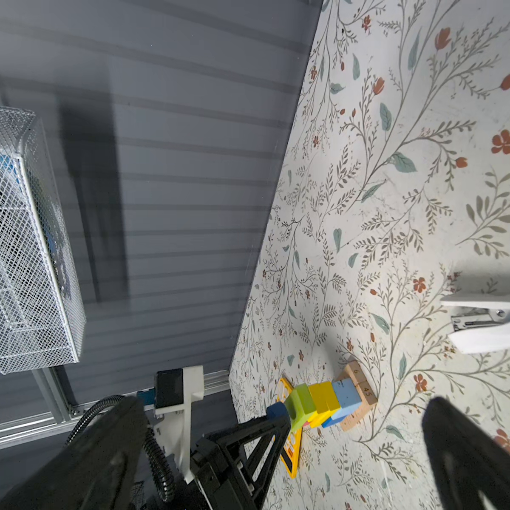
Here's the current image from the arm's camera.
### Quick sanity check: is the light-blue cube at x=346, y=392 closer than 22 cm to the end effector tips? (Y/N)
N

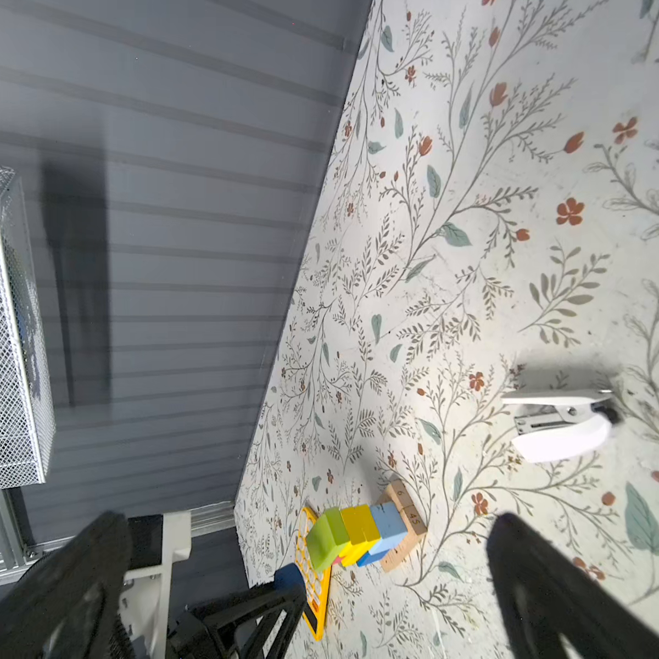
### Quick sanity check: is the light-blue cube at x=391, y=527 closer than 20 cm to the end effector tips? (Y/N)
N

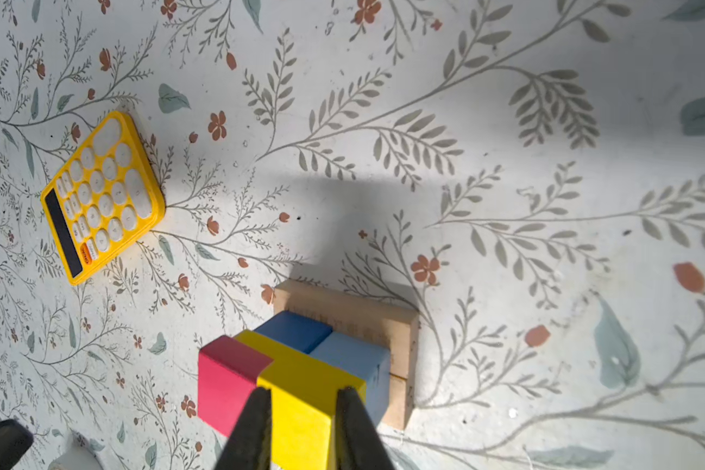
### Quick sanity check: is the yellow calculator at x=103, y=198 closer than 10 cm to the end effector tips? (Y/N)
N

